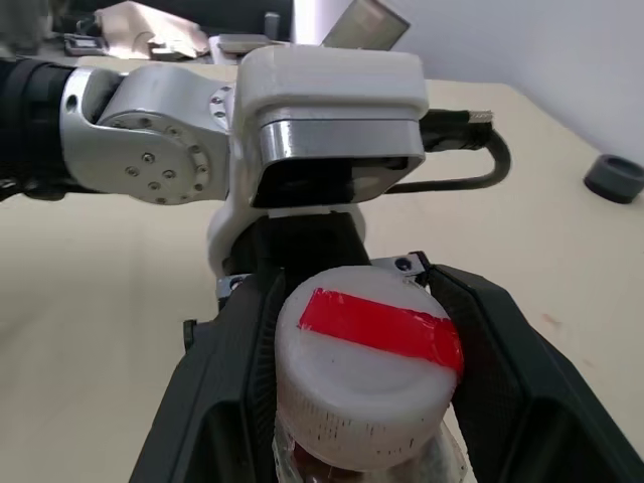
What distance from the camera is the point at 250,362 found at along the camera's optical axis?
6.5 centimetres

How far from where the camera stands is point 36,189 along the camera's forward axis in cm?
21.5

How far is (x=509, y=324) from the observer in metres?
0.072

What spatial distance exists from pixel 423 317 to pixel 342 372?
0.064 ft

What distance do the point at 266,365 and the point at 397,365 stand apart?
25 millimetres

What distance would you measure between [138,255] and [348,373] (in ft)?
0.985

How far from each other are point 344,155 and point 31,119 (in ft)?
0.570

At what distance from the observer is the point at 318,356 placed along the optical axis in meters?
0.076

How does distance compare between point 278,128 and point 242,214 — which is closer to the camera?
point 278,128

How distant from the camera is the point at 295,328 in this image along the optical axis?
8.0 cm

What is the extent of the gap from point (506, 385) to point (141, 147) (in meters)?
0.181

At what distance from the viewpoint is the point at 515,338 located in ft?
0.226

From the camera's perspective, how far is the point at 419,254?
4.52 inches

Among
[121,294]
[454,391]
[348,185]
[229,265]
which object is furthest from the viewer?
[121,294]

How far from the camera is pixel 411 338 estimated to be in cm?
7.6

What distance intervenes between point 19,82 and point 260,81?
0.162 m

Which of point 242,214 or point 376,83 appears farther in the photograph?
point 242,214

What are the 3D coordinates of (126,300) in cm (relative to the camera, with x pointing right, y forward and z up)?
(-14.0, 30.0, -4.6)

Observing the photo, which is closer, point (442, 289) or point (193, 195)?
point (442, 289)

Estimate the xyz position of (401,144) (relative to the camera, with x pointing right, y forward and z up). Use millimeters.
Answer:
(21, 95, 23)

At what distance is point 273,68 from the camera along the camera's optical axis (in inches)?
3.53

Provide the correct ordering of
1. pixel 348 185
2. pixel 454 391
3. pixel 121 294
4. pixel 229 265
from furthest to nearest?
pixel 121 294 > pixel 229 265 > pixel 348 185 > pixel 454 391

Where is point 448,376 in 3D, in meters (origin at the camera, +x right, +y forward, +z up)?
(0.025, 0.074, -0.026)
